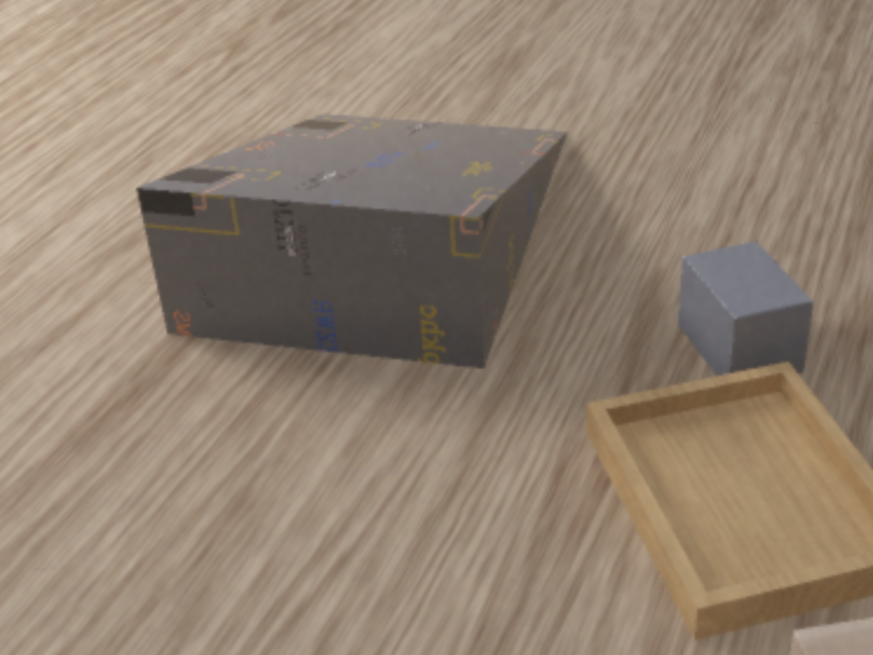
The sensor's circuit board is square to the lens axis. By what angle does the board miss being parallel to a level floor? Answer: 54°
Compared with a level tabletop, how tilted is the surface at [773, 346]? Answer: 90°
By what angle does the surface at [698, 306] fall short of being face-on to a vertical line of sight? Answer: 90°
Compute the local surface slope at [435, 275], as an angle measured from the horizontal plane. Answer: 90°
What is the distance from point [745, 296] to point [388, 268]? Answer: 12.1 centimeters
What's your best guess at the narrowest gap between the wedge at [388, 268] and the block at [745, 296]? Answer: 6.5 centimeters
